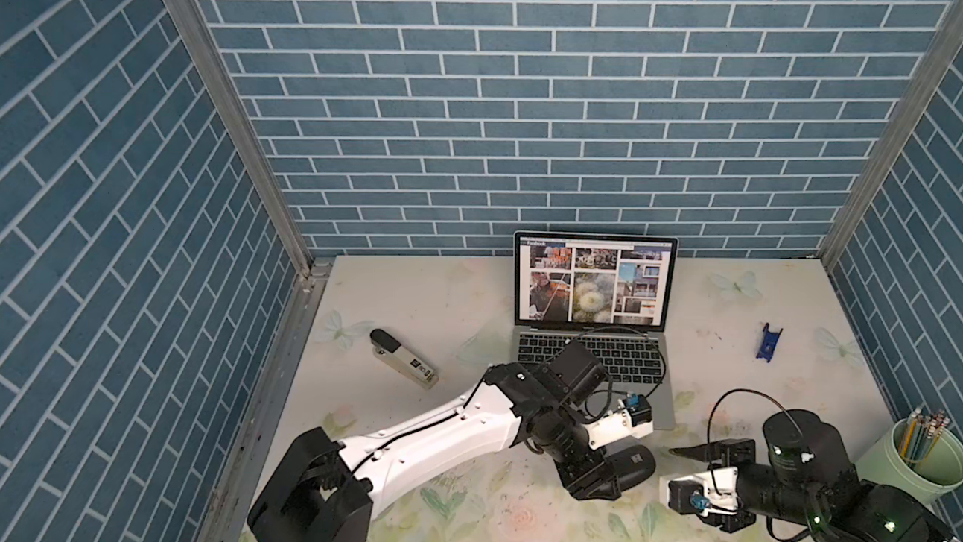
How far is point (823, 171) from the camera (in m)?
1.094
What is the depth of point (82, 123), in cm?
67.4
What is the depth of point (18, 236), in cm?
58.4
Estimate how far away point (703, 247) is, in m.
1.246
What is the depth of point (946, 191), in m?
0.902
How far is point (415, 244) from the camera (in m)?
1.241
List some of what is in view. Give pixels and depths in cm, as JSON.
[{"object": "grey black handheld remote", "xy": [385, 346], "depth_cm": 102.6}, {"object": "blue plastic clip", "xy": [770, 338], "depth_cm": 108.3}, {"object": "silver open laptop", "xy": [617, 288], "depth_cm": 104.8}, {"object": "coloured pencils bundle", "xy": [923, 429], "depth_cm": 78.2}]
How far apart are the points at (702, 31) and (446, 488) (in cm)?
84.8
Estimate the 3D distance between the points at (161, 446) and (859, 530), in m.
0.904
